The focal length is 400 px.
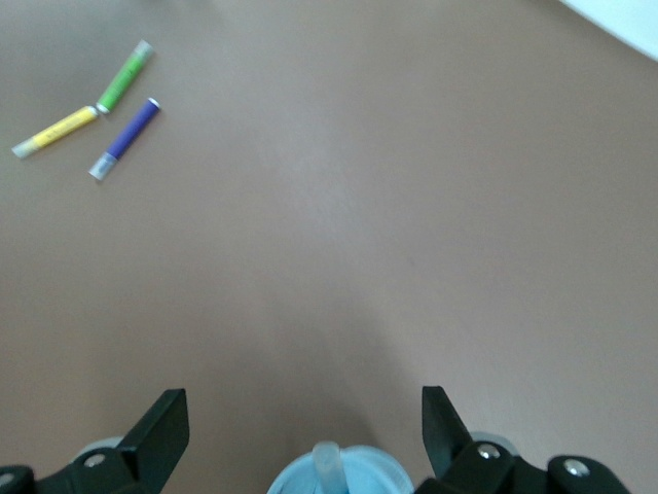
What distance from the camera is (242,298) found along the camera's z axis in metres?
0.39

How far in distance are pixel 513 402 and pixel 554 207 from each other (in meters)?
0.17

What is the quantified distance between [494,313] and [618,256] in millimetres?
112

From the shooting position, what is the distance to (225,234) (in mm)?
432

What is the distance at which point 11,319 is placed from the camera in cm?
45.5

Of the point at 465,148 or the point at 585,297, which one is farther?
the point at 465,148

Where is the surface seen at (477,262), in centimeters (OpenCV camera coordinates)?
(12.9, 1.3, 35.1)

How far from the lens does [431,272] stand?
35.8cm

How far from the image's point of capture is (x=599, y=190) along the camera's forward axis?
351 mm

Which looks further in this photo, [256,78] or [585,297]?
[256,78]

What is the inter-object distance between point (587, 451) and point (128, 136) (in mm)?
595

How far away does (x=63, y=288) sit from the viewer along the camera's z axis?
45.6cm

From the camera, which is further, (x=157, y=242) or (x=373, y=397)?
(x=157, y=242)

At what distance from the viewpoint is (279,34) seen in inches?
21.96

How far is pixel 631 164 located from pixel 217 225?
409 millimetres

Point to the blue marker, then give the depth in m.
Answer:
(129, 136), 0.530 m

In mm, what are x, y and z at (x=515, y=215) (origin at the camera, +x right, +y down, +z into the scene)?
(168, -30, 361)

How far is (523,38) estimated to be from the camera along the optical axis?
0.45 m
